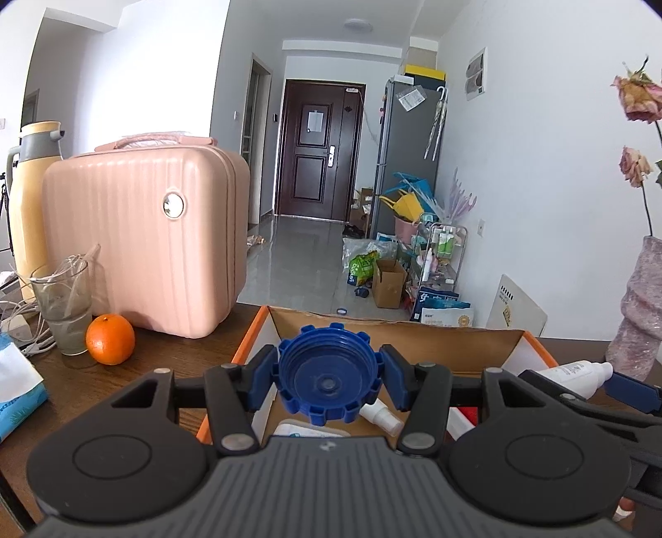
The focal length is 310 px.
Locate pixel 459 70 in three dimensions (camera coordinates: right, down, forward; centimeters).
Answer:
(105.6, -166.4, 194.8)

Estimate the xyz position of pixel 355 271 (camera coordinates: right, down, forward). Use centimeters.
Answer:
(20.0, -3.6, 241.3)

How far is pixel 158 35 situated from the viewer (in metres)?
1.851

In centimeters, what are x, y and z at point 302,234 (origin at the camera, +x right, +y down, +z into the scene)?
(-33.6, -51.7, 380.2)

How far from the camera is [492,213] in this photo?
4.837 ft

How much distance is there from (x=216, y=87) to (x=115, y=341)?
8.375 ft

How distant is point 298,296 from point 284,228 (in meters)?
1.915

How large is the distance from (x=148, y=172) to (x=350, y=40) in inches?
168.80

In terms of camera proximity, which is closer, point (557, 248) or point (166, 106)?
point (557, 248)

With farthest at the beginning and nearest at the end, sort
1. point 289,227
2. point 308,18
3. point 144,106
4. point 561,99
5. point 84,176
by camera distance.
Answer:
point 289,227, point 308,18, point 144,106, point 561,99, point 84,176

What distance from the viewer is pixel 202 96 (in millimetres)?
2090

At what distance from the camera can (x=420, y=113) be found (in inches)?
96.00

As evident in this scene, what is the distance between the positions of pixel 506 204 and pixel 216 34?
2530 millimetres

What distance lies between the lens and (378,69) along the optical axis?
144.38 inches

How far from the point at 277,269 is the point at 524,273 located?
2.038 m

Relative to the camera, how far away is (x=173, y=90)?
81.12 inches

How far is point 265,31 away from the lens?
270.9cm

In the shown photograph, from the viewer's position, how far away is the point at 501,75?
1268mm

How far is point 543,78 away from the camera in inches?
34.80

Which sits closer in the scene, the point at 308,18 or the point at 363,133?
the point at 308,18

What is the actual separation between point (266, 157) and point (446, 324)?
10.665 ft

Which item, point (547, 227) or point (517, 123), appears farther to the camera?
point (517, 123)

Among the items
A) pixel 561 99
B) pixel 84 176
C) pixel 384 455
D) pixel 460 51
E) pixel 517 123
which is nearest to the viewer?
pixel 384 455
